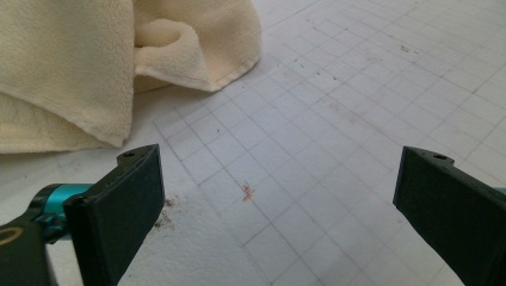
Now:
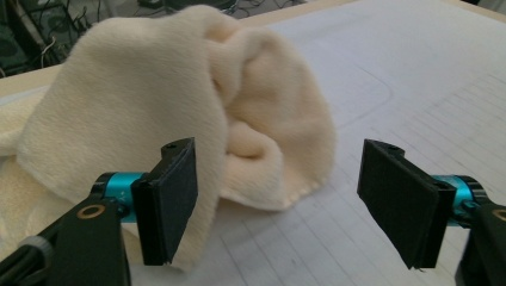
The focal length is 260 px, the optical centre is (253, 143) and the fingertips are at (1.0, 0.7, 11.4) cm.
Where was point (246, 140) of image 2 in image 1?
[162, 28]
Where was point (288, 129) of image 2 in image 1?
[209, 18]
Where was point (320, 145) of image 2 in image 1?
[241, 29]
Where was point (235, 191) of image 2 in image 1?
[149, 67]
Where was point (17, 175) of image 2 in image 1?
out of view
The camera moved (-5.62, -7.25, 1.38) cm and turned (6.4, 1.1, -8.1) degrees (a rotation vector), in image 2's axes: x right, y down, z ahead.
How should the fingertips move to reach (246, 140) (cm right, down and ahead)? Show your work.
Same point in image 1: (162, 28)
Lens distortion: small
With the camera's turn undone = (162, 28) rotated by (-6.4, -1.1, 8.1) degrees = (175, 49)
Shift in y = 49 - 140 = -91 px
Pixels from centre = 49 - 143 = -94 px
Depth = (focal length × move down - pixels from centre × move ahead) / shift = (260 × (-7.25) - (-94) × 1.38) / (-91) = (-1885 - (-129.72)) / (-91) = -1755.28 / (-91) = 19.3 cm
Right of the camera = (x - centre x) × depth / focal length = (246 - 253) × 19.3 / 260 = -0.5 cm
Down from the camera = (y - centre y) × depth / focal length = (140 - 143) × 19.3 / 260 = -0.2 cm
Offset = (right, down, depth) - fingertips = (-0.5, -0.2, 19.3) - (1.0, 0.7, 11.4) = (-1.5, -0.9, 7.9) cm
Would the fingertips close on that exact spot? no
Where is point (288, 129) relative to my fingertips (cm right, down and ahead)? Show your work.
Same point in image 1: (209, 18)
Lens distortion: small
With the camera's turn undone = (209, 18) rotated by (-6.4, -1.1, 8.1) degrees = (221, 47)
Shift in y = 47 - 129 = -82 px
Pixels from centre = 47 - 143 = -96 px
Depth = (focal length × move down - pixels from centre × move ahead) / shift = (260 × (-7.25) - (-96) × 1.38) / (-82) = (-1885 - (-132.48)) / (-82) = -1752.52 / (-82) = 21.4 cm
Right of the camera = (x - centre x) × depth / focal length = (288 - 253) × 21.4 / 260 = 2.9 cm
Down from the camera = (y - centre y) × depth / focal length = (129 - 143) × 21.4 / 260 = -1.2 cm
Offset = (right, down, depth) - fingertips = (2.9, -1.2, 21.4) - (1.0, 0.7, 11.4) = (1.9, -1.9, 10.0) cm
Would the fingertips close on that exact spot? no
